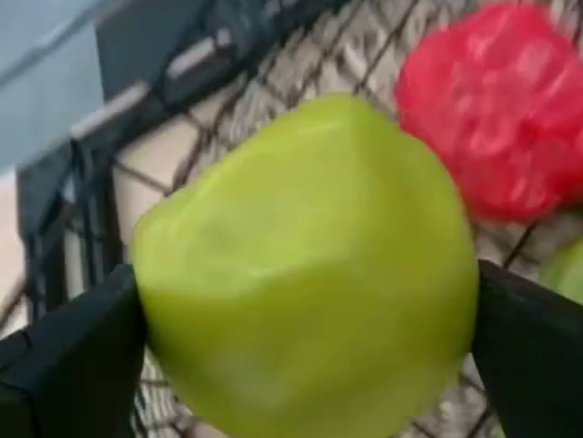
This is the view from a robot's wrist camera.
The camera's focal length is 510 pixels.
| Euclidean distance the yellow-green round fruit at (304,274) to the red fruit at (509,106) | 13.2 cm |
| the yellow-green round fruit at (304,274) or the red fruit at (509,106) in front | The yellow-green round fruit |
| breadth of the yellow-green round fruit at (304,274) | 7.1 cm |
